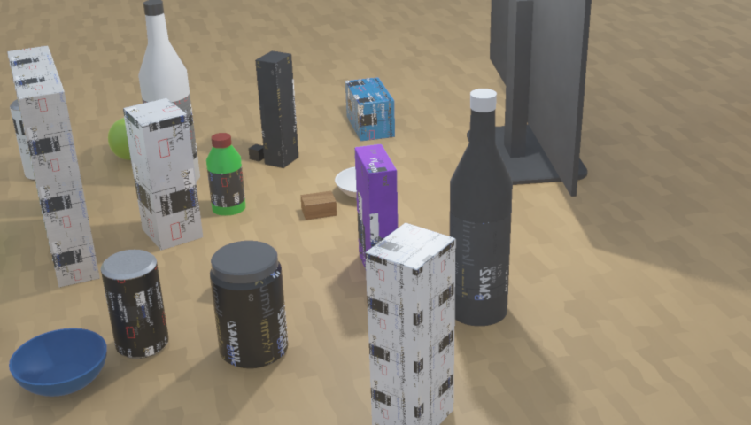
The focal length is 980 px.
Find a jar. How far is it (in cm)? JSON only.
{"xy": [249, 304], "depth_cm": 113.5}
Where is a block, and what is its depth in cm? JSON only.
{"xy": [318, 204], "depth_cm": 150.3}
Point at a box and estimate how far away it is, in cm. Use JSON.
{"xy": [375, 197], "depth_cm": 127.7}
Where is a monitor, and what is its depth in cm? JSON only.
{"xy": [541, 87], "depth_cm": 152.4}
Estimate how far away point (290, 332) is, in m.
1.250
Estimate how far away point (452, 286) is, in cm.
102.5
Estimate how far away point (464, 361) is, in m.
1.186
